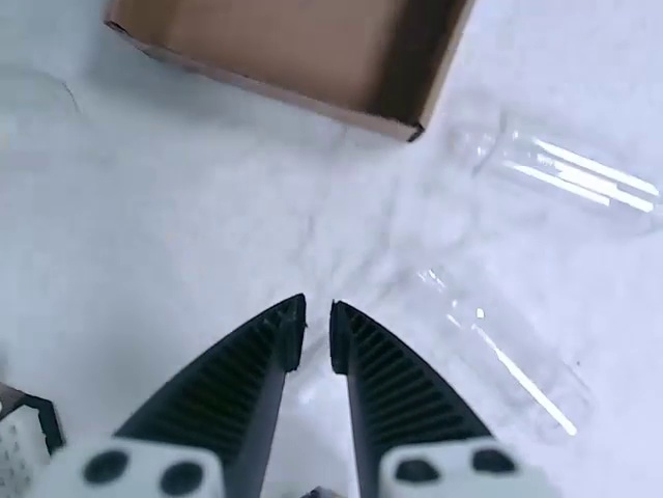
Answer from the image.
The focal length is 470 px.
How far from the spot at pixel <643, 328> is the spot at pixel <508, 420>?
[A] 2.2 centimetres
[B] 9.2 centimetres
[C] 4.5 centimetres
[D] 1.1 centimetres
[B]
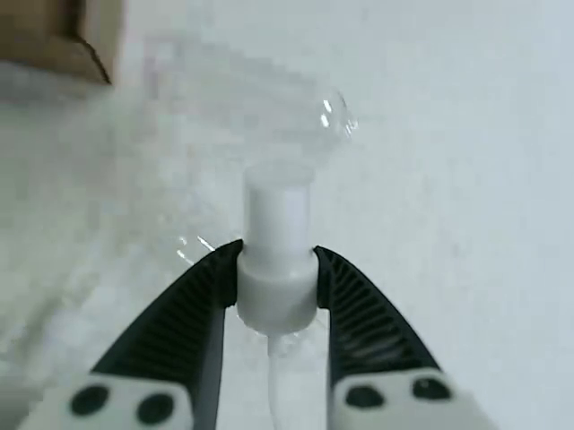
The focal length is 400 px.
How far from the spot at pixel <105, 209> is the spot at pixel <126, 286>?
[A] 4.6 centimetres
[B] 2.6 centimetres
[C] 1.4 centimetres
[A]
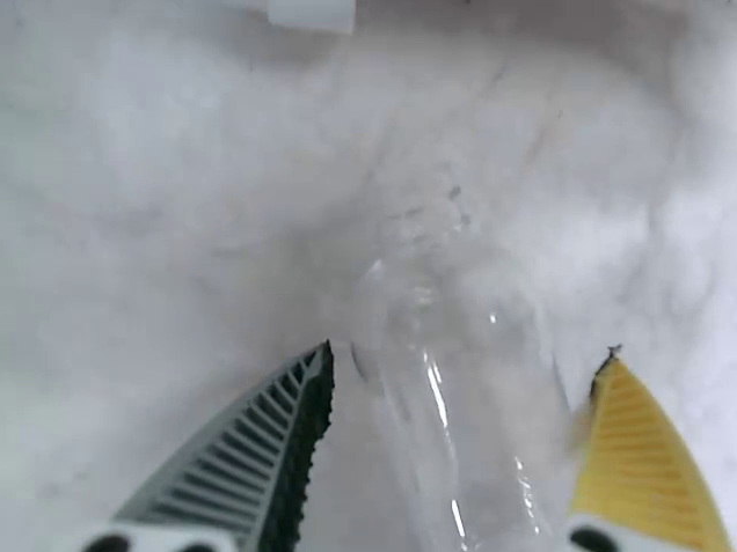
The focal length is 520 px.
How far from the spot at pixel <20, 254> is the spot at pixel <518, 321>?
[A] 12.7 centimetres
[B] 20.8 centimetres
[A]
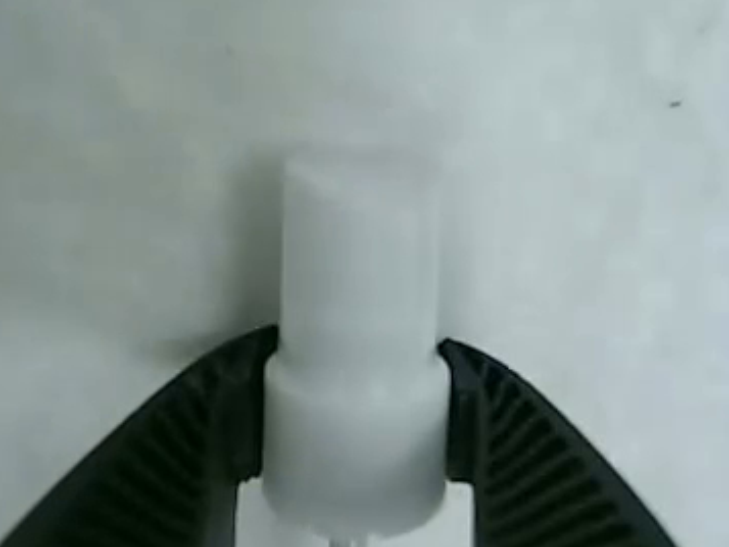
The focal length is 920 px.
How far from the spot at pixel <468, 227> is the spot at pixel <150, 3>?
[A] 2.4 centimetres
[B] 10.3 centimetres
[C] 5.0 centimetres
[C]
